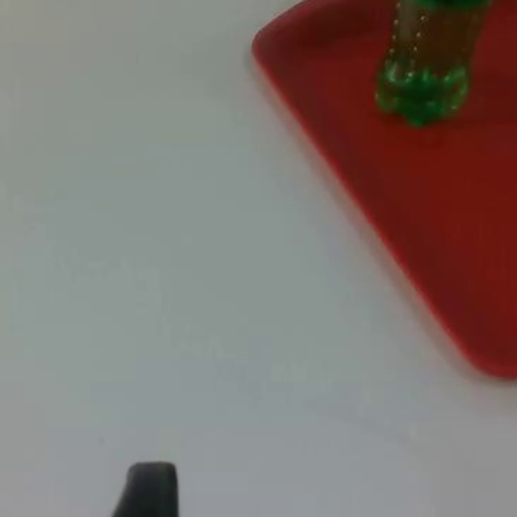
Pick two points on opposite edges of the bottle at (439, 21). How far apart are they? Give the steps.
Physical size ~ 5.4 cm
Opposite edges: (395, 12), (479, 31)
Size in the image = sqrt((479 - 395)**2 + (31 - 12)**2) = 86 px
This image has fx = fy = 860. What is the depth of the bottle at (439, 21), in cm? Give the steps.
Distance from the camera = focal length * physical size / size in the image = 860 * 5.4 / 86 = 54.0 cm
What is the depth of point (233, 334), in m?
0.497
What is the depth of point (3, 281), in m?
0.532
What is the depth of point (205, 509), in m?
0.427
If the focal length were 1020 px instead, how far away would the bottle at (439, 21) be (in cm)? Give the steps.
Distance from the camera = focal length * physical size / size in the image = 1020 * 5.4 / 86 = 64.0 cm
